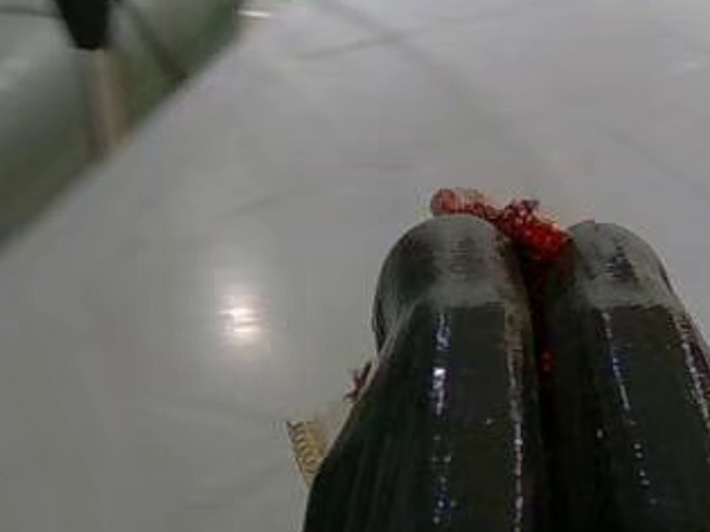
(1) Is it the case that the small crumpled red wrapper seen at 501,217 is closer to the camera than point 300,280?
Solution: yes
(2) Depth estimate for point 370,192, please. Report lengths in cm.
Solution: about 34.9 cm
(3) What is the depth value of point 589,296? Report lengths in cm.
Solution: about 7.7 cm
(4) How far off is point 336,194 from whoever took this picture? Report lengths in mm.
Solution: about 347 mm
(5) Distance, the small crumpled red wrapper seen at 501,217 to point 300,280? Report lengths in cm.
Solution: about 20.5 cm
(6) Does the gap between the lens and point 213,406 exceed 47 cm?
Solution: no
